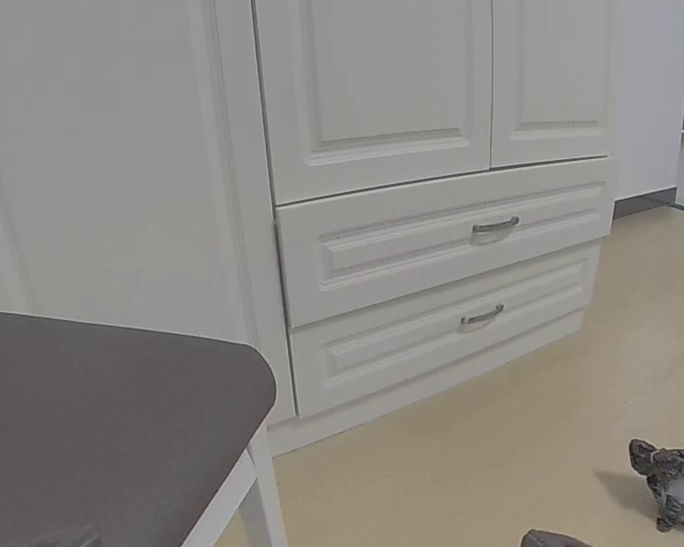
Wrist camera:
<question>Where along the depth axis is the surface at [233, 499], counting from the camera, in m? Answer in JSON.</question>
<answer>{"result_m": 0.266}</answer>
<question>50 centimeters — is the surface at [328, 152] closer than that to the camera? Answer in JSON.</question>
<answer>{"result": false}</answer>
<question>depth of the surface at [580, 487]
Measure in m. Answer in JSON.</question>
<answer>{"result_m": 0.668}</answer>
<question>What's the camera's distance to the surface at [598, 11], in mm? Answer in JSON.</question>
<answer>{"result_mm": 797}</answer>
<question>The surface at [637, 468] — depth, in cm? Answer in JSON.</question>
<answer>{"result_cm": 61.9}</answer>
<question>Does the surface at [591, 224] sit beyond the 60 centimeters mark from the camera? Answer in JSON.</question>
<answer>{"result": true}</answer>
